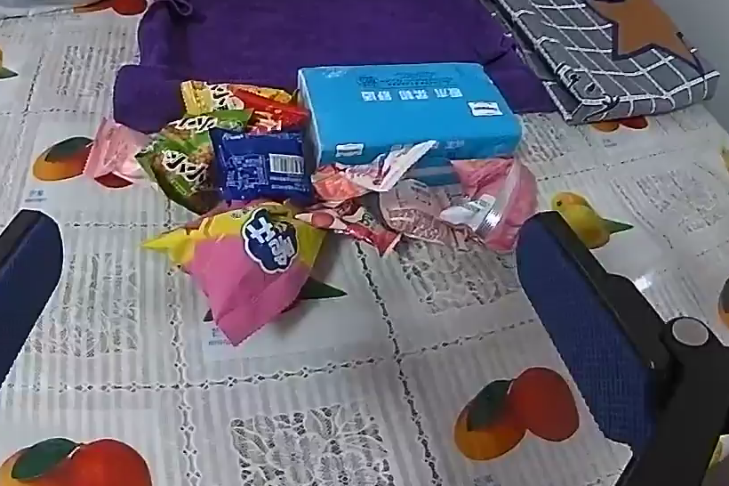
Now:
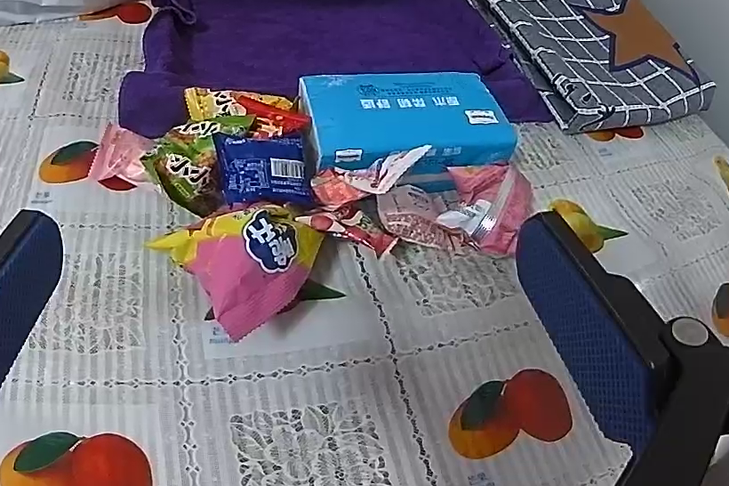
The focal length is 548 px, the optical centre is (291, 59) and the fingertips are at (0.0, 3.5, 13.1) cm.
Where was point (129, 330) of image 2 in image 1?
[126, 333]
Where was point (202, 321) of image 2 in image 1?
[201, 322]
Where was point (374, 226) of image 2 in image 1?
[376, 222]
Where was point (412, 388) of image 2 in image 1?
[417, 389]
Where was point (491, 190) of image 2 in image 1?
[495, 184]
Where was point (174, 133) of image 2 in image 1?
[170, 129]
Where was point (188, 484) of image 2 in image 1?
out of view
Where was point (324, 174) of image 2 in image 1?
[325, 169]
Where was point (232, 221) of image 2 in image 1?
[230, 220]
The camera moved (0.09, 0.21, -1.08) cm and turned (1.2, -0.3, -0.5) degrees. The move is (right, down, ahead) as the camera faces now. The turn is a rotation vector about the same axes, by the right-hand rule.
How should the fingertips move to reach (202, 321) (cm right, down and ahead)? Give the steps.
Match in image 1: (201, 322)
Lens distortion: large, but it has little effect on this depth
Without the rotation = (201, 322) rotated by (-1.2, 0.3, 0.5) degrees = (201, 335)
Shift in y = 335 - 321 = 14 px
Pixels from centre = 335 - 59 = 276 px
Depth = (focal length · move down - pixels from centre · move ahead) / shift = (548 · 0.21 - 276 · (-1.08)) / 14 = (115.08 - (-298.08)) / 14 = 413.16 / 14 = 29.5 cm
Right of the camera ≈ -5.3 cm
Down from the camera ≈ 15.5 cm
From the fingertips = (right, down, depth) - fingertips = (-5.3, 15.5, 29.5) - (0.0, 3.5, 13.1) = (-5.3, 12.0, 16.4) cm
Would closing now pinch that exact spot? no
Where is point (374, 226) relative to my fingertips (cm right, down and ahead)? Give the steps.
Match in image 1: (376, 222)
Lens distortion: small
Without the rotation = (376, 222) rotated by (-1.2, 0.3, 0.5) degrees = (378, 235)
Shift in y = 235 - 226 = 9 px, too small to triangulate
Depth ≈ 33.2 cm
Right of the camera ≈ 5.3 cm
Down from the camera ≈ 10.5 cm
From the fingertips = (right, down, depth) - fingertips = (5.3, 10.5, 33.2) - (0.0, 3.5, 13.1) = (5.3, 7.0, 20.1) cm
Would closing now pinch that exact spot? no
